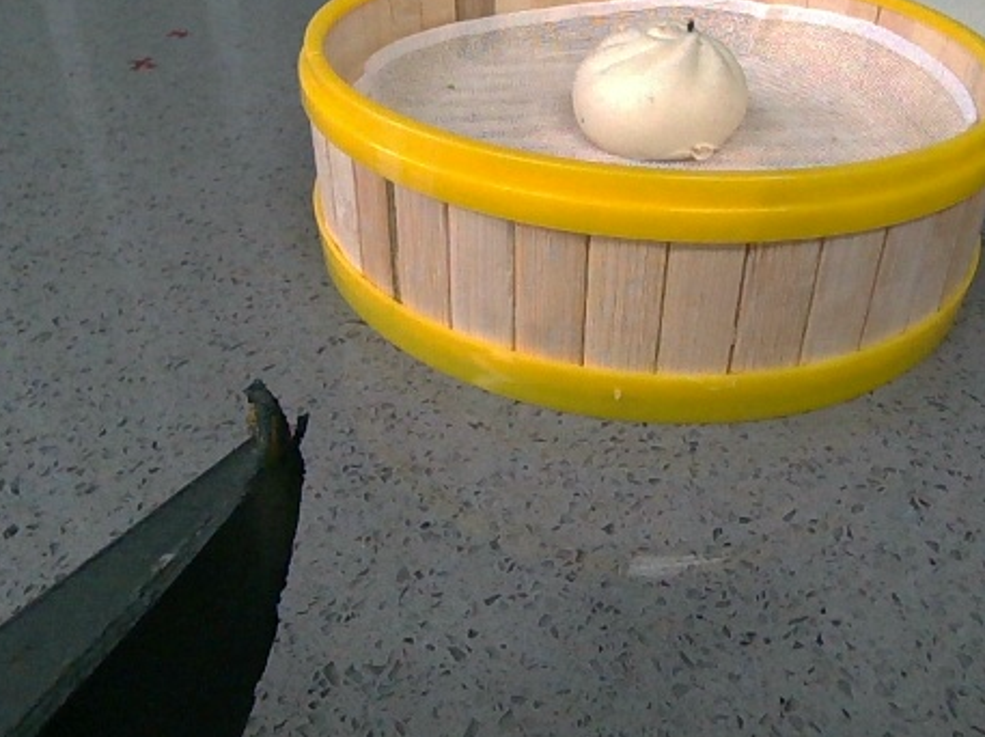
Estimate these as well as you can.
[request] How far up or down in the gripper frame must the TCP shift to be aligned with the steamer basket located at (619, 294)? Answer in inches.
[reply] down: 1.2 in
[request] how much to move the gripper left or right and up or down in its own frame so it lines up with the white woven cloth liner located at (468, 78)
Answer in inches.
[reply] left: 1.9 in, then down: 1.2 in
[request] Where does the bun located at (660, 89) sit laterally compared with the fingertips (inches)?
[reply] right: 0.7 in
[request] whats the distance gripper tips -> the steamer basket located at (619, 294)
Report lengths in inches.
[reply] 3.7 in
